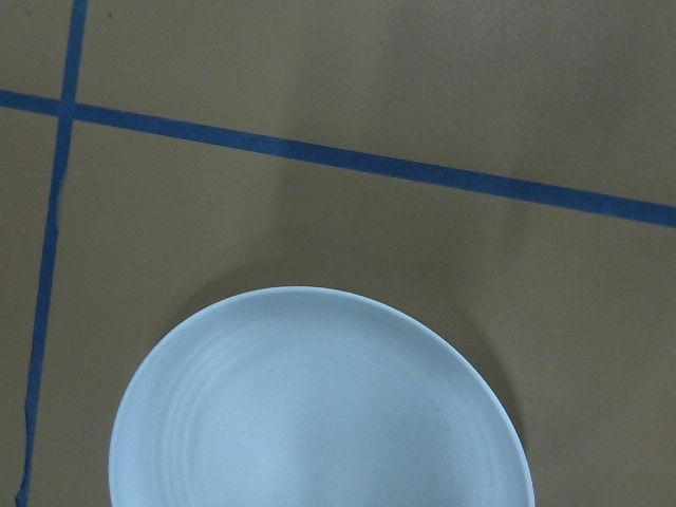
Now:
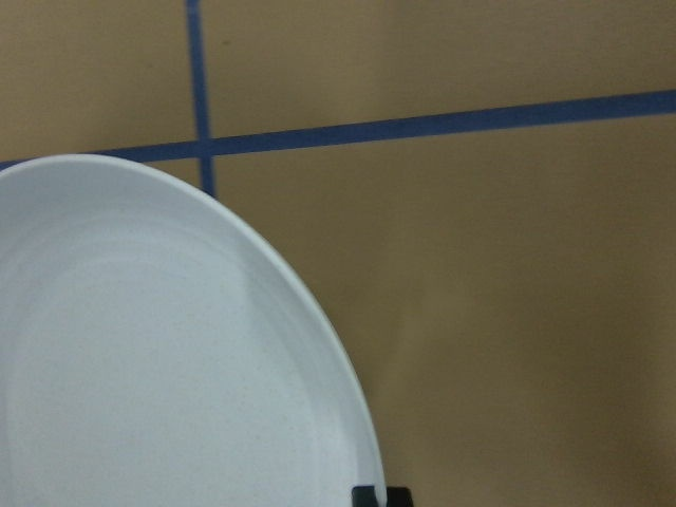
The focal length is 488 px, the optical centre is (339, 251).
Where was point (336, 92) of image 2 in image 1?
[202, 92]
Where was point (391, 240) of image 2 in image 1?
[224, 239]
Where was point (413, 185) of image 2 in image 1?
[253, 195]
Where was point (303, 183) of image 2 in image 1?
[155, 168]
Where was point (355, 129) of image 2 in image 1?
[212, 131]
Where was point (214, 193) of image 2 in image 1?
[69, 156]
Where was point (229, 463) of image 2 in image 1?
out of view
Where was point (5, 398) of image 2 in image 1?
out of view
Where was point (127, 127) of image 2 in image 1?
out of view
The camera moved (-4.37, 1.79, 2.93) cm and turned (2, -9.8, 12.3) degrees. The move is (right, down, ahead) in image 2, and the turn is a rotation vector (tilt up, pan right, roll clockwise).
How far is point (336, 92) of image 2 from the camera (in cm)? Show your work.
Same point in image 1: (202, 92)
Lens distortion: small
Without the rotation = (202, 92) rotated by (-2, 9.8, -12.3) degrees = (262, 139)
Parallax in x = 262 - 336 = -74 px
Pixels from centre = 262 - 339 = -77 px
Depth = (focal length * move right - pixels from centre * move ahead) / parallax = (488 * (-4.37) - (-77) * 2.93) / (-74) = (-2132.56 - (-225.61)) / (-74) = -1906.95 / (-74) = 25.8 cm
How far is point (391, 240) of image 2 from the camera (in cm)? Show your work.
Same point in image 1: (224, 239)
Lens distortion: small
Without the rotation = (224, 239) rotated by (-2, 9.8, -12.3) degrees = (311, 271)
Parallax in x = 311 - 391 = -80 px
Pixels from centre = 311 - 339 = -28 px
Depth = (focal length * move right - pixels from centre * move ahead) / parallax = (488 * (-4.37) - (-28) * 2.93) / (-80) = (-2132.56 - (-82.04)) / (-80) = -2050.52 / (-80) = 25.6 cm
